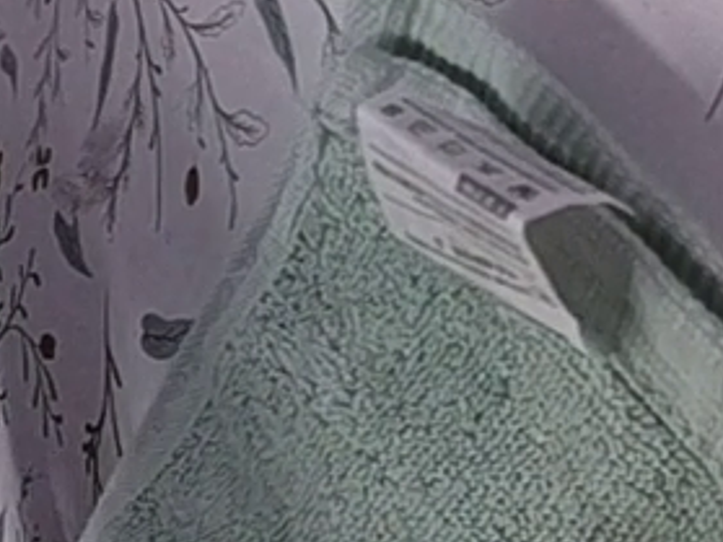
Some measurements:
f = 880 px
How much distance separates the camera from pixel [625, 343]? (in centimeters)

10.9 cm

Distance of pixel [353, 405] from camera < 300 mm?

yes

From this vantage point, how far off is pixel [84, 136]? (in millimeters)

238 mm

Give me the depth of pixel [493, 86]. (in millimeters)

126 mm

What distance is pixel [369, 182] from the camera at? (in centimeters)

14.3 cm

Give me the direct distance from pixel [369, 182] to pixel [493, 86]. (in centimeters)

2.8 cm

